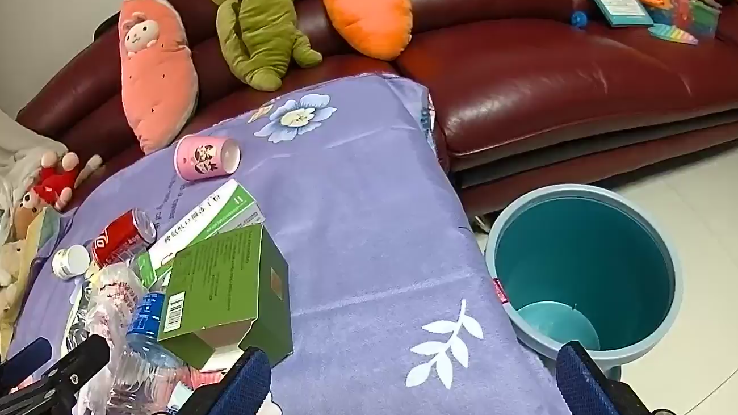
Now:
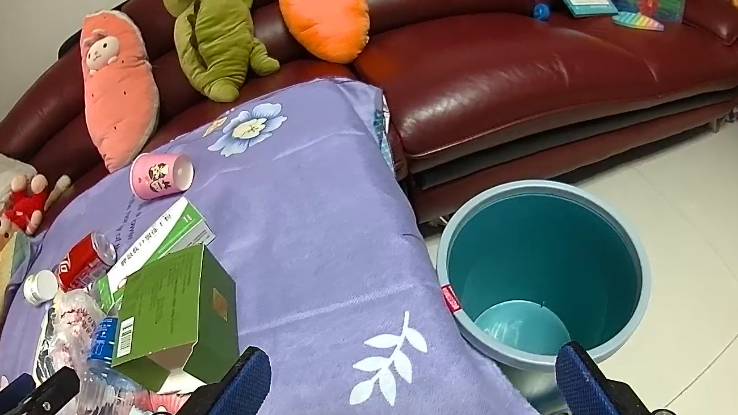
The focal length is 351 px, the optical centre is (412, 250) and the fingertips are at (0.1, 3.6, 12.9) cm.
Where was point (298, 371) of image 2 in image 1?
[354, 353]
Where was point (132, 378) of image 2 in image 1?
[176, 355]
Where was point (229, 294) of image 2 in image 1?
[283, 276]
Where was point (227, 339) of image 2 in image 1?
[281, 319]
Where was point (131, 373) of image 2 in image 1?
[175, 349]
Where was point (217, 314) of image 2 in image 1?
[274, 293]
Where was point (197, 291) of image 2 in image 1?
[257, 269]
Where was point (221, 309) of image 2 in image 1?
[277, 288]
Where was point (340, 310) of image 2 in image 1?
[398, 295]
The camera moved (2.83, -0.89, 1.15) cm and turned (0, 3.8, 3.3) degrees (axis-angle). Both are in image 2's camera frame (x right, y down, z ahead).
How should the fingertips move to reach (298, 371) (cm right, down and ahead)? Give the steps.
In image 1: (354, 353)
Lens distortion: too large to triangulate
Depth by eye ≈ 24.0 cm
Right of the camera ≈ -8.5 cm
Down from the camera ≈ 9.0 cm
Offset = (right, down, depth) - fingertips = (-8.5, 9.0, 24.0) - (0.1, 3.6, 12.9) = (-8.6, 5.4, 11.1) cm
Would closing now pinch that exact spot? no
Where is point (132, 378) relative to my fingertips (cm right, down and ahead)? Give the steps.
In image 1: (176, 355)
Lens distortion: too large to triangulate
Depth by eye ≈ 20.6 cm
Right of the camera ≈ -23.2 cm
Down from the camera ≈ 10.6 cm
Offset = (right, down, depth) - fingertips = (-23.2, 10.6, 20.6) - (0.1, 3.6, 12.9) = (-23.3, 7.0, 7.7) cm
Would closing now pinch that exact spot? no
